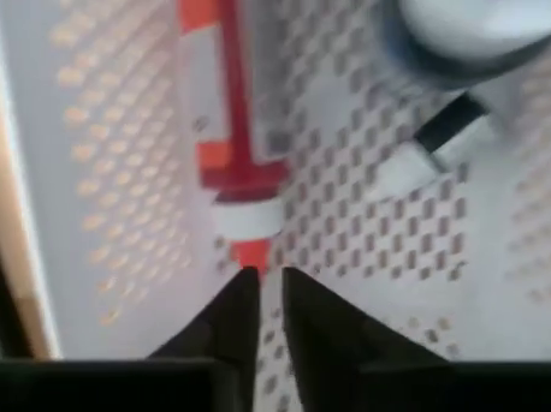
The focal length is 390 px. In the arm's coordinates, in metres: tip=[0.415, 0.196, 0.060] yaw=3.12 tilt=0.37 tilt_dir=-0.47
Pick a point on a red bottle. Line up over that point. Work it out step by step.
Red bottle: pixel (230, 108)
Where the gripper would land: (306, 240)
Gap right in the picture ≈ -0.021 m
Gap up in the picture ≈ 0.052 m
Picture right, in the arm's axes = (cos(yaw), sin(yaw)) = (cos(3.12), sin(3.12)) = (-1.000, 0.022)
Picture up, in the arm's axes = (-sin(yaw), cos(yaw)) = (-0.022, -1.000)
Move = gap right * picture right + gap up * picture up = -0.021 * (-1.000, 0.022) + 0.052 * (-0.022, -1.000) = (0.020, -0.052) m
Goal = tip + move = (0.415, 0.196) + (0.020, -0.052) = (0.435, 0.144) m
Length of the move = sqrt(0.020^2 + (-0.052)^2) = 0.056 m
Already lined up (within 0.02 m)? 0.056 >= 0.02, so no
